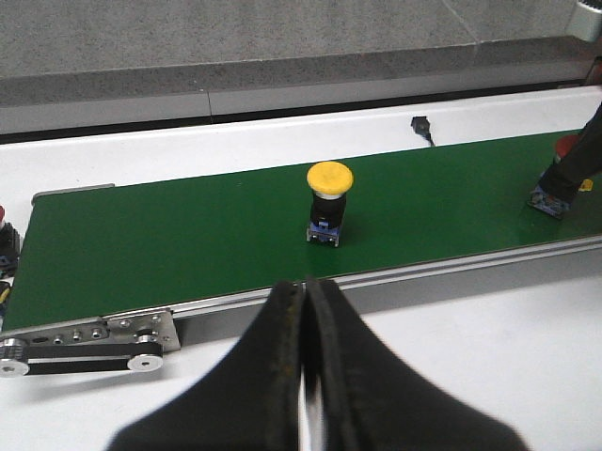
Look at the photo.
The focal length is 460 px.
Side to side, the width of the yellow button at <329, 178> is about 36 mm.
